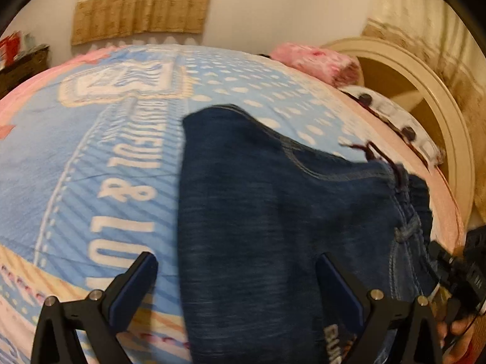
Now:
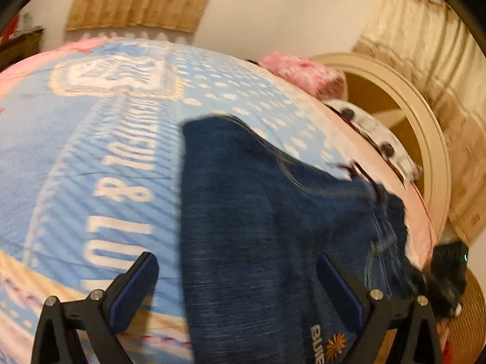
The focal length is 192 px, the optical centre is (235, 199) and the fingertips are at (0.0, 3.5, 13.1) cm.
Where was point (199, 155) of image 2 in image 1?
[196, 146]
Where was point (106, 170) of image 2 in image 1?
[111, 172]
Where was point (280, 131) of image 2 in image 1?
[293, 120]
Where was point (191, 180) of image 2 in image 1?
[188, 173]
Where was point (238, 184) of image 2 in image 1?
[239, 174]
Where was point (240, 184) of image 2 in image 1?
[241, 173]
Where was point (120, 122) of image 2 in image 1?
[127, 124]
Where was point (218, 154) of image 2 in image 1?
[217, 144]
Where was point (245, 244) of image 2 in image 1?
[247, 238]
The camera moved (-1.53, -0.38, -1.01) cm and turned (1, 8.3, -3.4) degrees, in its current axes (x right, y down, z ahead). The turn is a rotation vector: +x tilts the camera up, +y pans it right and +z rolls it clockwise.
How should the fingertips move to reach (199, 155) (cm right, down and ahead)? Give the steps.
Same point in image 1: (196, 146)
Lens distortion: small
With the camera's turn undone = (196, 146) rotated by (-1, -8.3, 3.4) degrees = (170, 144)
Shift in x = 170 - 199 = -29 px
Pixels from centre = 170 - 235 = -65 px
Depth = (focal length * move right - pixels from centre * move ahead) / shift = (192 * (-1.53) - (-65) * (-1.01)) / (-29) = (-293.76 - 65.65) / (-29) = -359.41 / (-29) = 12.4 cm
Right of the camera = (x - centre x) * depth / focal length = (199 - 235) * 12.4 / 192 = -2.3 cm
Down from the camera = (y - centre y) * depth / focal length = (155 - 199) * 12.4 / 192 = -2.8 cm
Offset = (right, down, depth) - fingertips = (-2.3, -2.8, 12.4) - (0.0, 3.5, 13.1) = (-2.3, -6.3, -0.7) cm
Is that point where the fingertips would close? no
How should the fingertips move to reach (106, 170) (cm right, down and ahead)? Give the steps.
Same point in image 1: (111, 172)
Lens distortion: large, but it has little effect on this depth
With the camera's turn undone = (111, 172) rotated by (-1, -8.3, 3.4) degrees = (70, 164)
Shift in x = 70 - 106 = -36 px
Pixels from centre = 70 - 235 = -165 px
Depth = (focal length * move right - pixels from centre * move ahead) / shift = (192 * (-1.53) - (-165) * (-1.01)) / (-36) = (-293.76 - 166.65) / (-36) = -460.41 / (-36) = 12.8 cm
Right of the camera ~ -10.5 cm
Down from the camera ~ -2.3 cm
Offset = (right, down, depth) - fingertips = (-10.5, -2.3, 12.8) - (0.0, 3.5, 13.1) = (-10.5, -5.8, -0.3) cm
Is that point where the fingertips would close? no
